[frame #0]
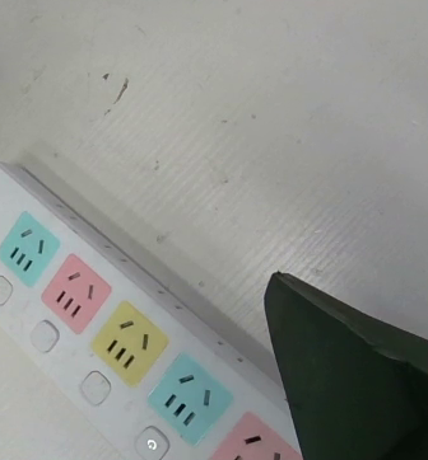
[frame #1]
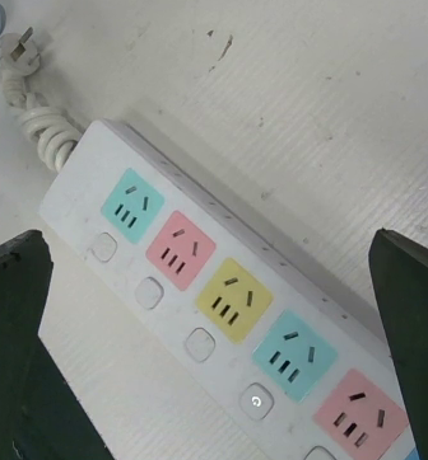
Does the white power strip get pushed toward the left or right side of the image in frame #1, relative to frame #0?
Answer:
right
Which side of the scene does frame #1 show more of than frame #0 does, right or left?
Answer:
left
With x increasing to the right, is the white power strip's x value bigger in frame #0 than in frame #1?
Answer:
no
